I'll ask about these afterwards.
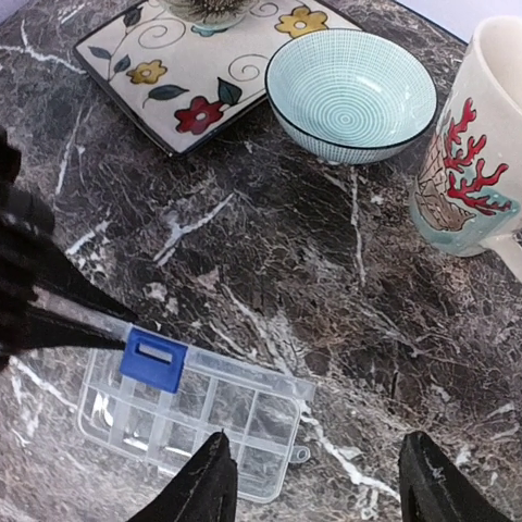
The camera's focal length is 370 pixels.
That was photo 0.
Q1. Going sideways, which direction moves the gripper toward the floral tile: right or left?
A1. Left

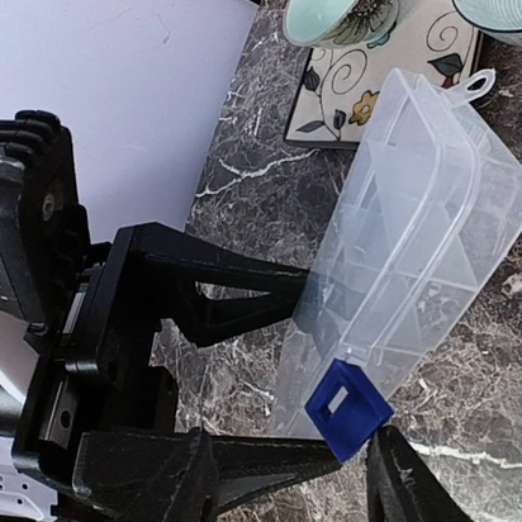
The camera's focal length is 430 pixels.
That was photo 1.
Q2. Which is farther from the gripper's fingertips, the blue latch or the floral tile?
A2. The floral tile

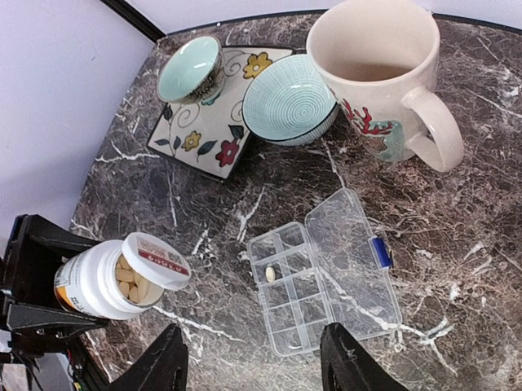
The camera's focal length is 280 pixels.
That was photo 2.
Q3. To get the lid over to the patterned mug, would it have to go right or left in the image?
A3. Right

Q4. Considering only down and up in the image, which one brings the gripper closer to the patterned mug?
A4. Up

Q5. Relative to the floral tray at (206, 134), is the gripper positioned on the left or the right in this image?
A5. Right

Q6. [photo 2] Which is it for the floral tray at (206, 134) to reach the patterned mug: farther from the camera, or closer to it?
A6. Closer

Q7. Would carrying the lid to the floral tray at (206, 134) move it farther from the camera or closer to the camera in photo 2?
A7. Farther

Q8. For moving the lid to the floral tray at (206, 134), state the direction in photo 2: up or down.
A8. Up

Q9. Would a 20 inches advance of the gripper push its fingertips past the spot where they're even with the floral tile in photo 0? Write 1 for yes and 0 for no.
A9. 1

